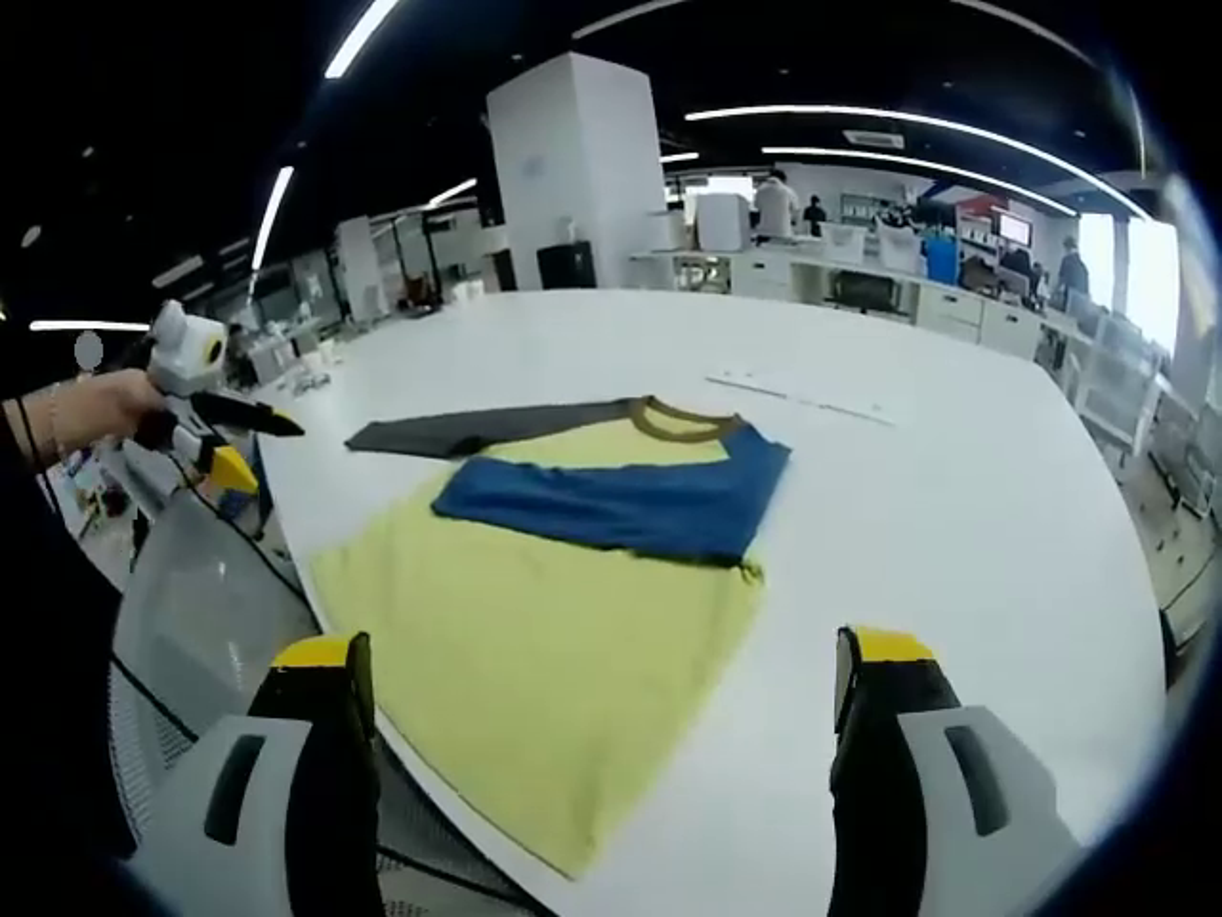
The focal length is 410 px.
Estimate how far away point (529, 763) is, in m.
0.179
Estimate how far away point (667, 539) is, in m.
0.314
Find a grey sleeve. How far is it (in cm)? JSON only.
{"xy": [447, 434], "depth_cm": 53.6}
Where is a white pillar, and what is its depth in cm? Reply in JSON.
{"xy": [575, 123], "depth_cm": 220.0}
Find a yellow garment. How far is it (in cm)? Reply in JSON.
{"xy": [545, 669], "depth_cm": 23.3}
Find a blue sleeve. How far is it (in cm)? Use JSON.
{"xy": [697, 514], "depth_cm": 33.1}
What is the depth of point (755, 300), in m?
0.996
